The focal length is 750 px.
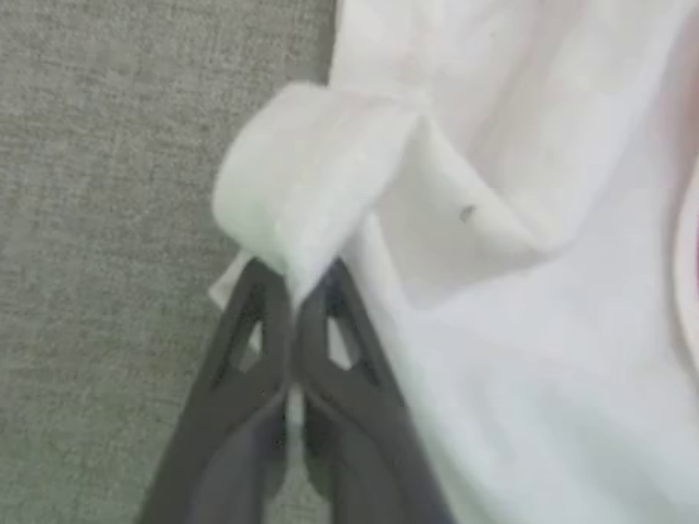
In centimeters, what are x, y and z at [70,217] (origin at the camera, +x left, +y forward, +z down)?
(4.5, 11.5, -0.7)

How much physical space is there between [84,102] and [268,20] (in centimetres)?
3.6

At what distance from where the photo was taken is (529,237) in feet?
0.37

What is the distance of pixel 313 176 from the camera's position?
9.7 centimetres

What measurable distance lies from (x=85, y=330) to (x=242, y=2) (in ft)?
0.21

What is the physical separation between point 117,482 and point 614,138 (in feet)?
0.32

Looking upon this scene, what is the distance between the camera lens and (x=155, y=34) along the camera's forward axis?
0.12 meters

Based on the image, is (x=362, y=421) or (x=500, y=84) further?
(x=500, y=84)

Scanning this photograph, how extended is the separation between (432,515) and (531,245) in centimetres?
5.7

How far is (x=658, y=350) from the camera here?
131 mm

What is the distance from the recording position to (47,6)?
0.397 feet

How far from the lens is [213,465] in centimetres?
7.0

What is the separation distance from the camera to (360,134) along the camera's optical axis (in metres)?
0.10

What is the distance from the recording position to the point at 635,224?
134mm

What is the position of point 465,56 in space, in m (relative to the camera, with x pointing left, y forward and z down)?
(-0.020, 0.132, -0.037)

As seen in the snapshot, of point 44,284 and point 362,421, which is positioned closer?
point 362,421

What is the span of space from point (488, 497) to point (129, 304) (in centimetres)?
6.3

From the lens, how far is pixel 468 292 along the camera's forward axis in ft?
0.39

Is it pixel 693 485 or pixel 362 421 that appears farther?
pixel 693 485

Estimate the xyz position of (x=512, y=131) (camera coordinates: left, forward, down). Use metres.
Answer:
(-0.027, 0.124, -0.022)
